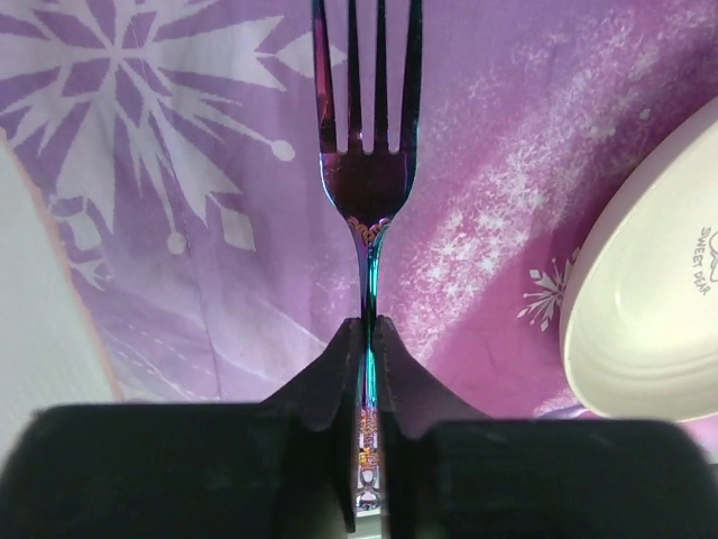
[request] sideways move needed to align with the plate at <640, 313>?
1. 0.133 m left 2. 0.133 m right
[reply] 2
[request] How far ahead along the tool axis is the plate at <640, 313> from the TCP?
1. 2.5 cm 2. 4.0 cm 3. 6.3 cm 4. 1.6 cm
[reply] 2
